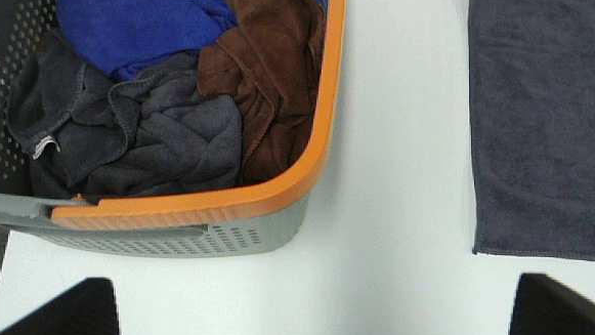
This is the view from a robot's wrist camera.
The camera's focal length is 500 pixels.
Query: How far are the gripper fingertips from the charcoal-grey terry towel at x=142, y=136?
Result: 0.320 metres
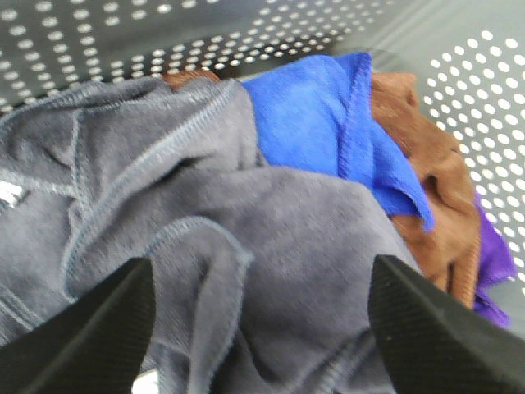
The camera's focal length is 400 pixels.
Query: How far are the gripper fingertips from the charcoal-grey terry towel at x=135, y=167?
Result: 0.073 metres
